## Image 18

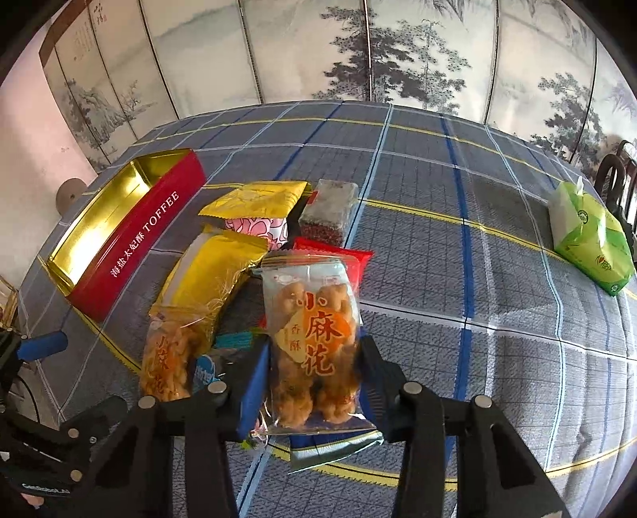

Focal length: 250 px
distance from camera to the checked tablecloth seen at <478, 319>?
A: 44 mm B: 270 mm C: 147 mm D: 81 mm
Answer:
C
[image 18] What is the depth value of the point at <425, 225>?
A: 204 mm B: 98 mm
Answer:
A
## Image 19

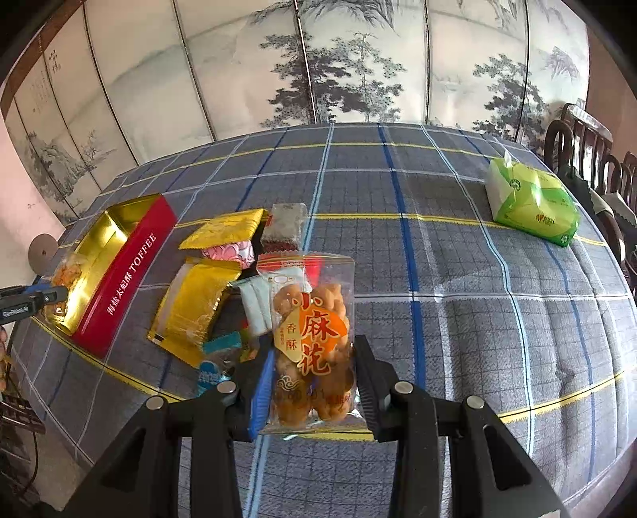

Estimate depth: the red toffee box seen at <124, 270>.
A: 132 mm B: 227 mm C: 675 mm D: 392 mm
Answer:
B
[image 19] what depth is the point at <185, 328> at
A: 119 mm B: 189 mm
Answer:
B
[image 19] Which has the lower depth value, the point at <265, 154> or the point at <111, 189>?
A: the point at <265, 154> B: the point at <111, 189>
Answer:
A
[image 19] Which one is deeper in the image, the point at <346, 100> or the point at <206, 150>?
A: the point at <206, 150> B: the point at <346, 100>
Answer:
B
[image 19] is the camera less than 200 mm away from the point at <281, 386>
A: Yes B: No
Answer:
A
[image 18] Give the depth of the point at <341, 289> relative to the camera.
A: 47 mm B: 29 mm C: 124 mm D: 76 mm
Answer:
C
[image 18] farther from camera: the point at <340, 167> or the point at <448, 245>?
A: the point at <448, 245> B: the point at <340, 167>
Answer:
B
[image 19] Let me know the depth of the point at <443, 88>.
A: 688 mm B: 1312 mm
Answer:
A
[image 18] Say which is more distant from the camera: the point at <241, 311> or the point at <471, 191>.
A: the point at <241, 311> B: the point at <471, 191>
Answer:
B
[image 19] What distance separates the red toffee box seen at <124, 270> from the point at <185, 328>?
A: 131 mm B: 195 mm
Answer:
A
